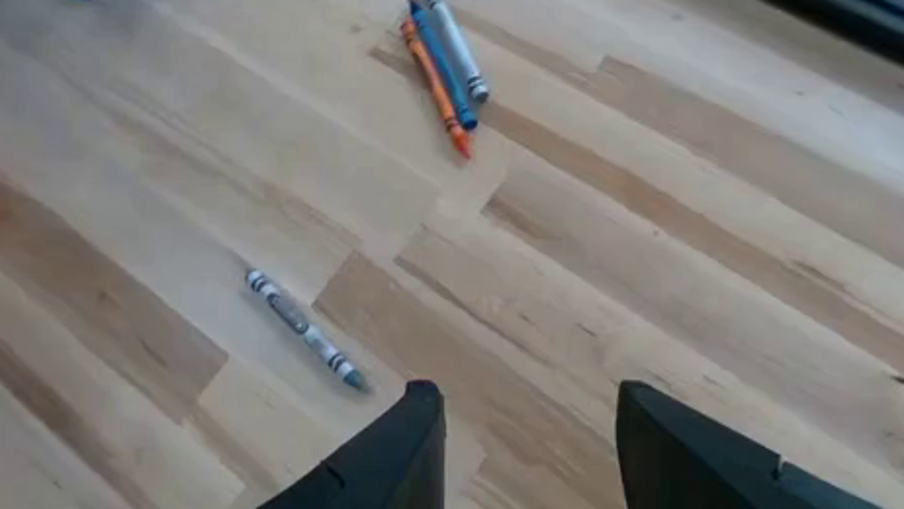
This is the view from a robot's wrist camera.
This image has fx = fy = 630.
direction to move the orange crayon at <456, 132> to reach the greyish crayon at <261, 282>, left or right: left
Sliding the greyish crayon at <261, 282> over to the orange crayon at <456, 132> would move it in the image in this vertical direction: up.
